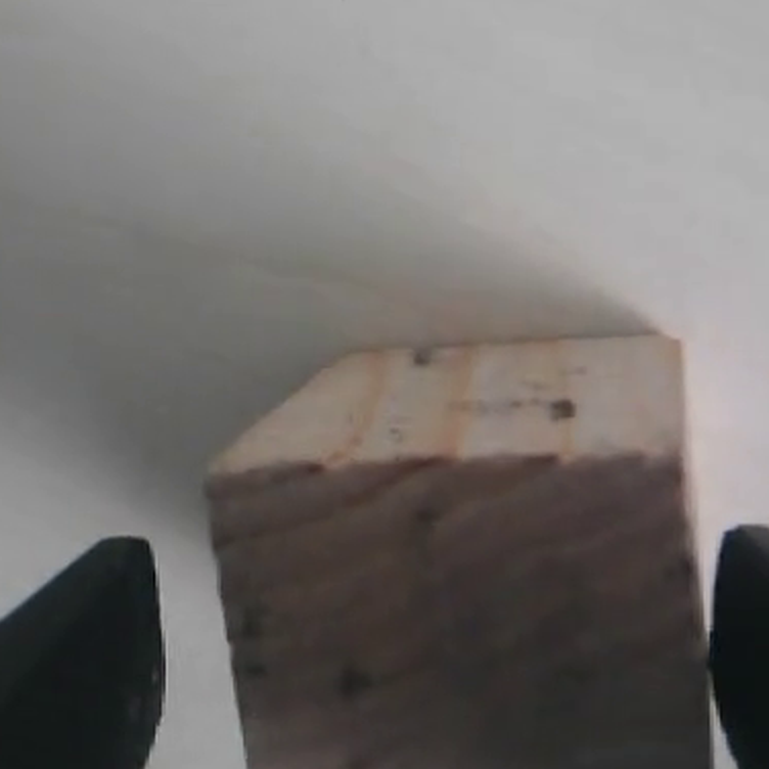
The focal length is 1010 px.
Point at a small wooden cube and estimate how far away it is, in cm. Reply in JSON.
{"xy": [453, 528], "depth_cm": 9.9}
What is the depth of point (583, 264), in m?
0.143
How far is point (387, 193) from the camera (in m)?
0.148
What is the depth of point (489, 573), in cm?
9.9
